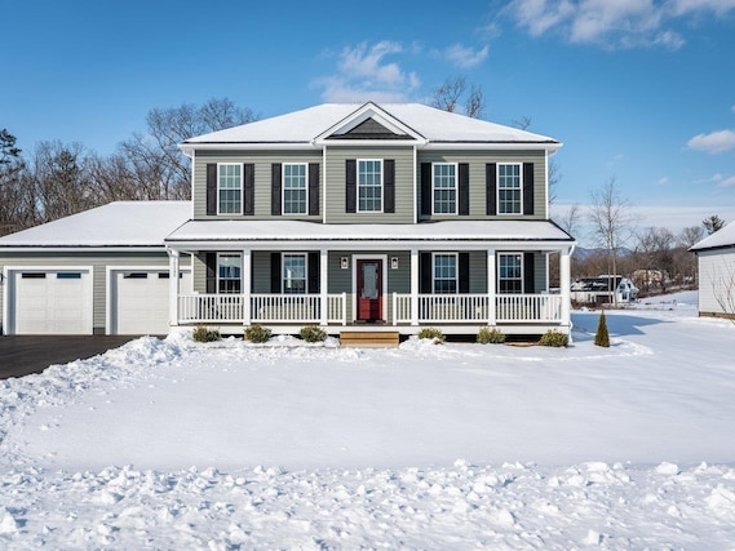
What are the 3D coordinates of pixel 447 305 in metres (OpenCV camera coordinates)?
(2.44, 0.90, 14.89)

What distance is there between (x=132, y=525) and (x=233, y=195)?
1330 centimetres

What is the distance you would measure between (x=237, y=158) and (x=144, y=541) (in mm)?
13866

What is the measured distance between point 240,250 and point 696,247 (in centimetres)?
2272

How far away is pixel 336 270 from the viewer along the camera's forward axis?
15666 mm

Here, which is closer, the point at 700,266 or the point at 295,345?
the point at 295,345

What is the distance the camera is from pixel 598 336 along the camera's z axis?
14.3 metres

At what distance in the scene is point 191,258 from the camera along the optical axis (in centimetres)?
1634

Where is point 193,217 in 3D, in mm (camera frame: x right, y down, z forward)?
(-5701, -1908, 16068)

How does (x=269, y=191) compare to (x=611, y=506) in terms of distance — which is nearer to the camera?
(x=611, y=506)

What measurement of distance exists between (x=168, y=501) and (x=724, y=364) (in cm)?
1296

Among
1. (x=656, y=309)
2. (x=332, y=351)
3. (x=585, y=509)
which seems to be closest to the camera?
(x=585, y=509)

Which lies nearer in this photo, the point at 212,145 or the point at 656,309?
the point at 212,145

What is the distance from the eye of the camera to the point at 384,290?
1534cm

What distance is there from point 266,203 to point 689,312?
26.2 m

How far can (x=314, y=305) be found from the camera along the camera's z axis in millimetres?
15008

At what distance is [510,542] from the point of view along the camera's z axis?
3.64 meters

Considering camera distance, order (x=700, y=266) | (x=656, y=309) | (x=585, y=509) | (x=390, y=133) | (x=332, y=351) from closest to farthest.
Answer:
(x=585, y=509) < (x=332, y=351) < (x=390, y=133) < (x=700, y=266) < (x=656, y=309)

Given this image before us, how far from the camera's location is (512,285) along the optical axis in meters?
15.8

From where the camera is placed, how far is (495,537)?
3.71 metres

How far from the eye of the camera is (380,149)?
15.5m

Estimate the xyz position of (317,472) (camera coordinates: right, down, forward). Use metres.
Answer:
(-0.52, 2.04, 5.08)

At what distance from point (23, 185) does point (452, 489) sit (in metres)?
42.3
